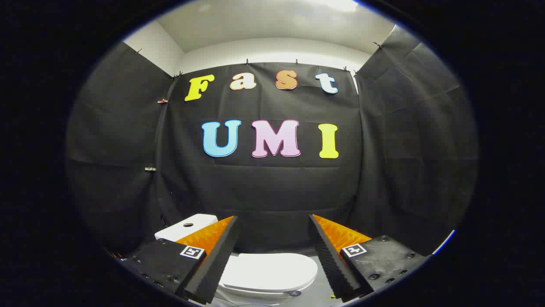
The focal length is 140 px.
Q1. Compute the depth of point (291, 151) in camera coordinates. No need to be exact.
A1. about 1.00 meters

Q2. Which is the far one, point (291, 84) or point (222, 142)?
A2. point (291, 84)

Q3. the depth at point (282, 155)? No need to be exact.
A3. about 0.99 meters

